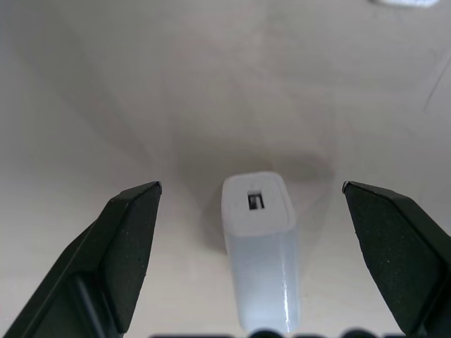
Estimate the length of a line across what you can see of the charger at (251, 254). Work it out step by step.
True size ≈ 2.3 cm
Edges: (228, 258), (296, 249)
Size in pixels = √((296 - 228)² + (258 - 249)²) = 69 px
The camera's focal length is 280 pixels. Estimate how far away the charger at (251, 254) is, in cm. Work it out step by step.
Depth = focal length · true size / size in pixels = 280 · 2.3 / 69 = 9.3 cm
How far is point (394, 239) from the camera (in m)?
0.074
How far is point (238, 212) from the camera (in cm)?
9.2
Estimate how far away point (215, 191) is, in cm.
11.0
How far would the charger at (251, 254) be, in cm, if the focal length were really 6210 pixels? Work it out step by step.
Depth = focal length · true size / size in pixels = 6210 · 2.3 / 69 = 207.0 cm
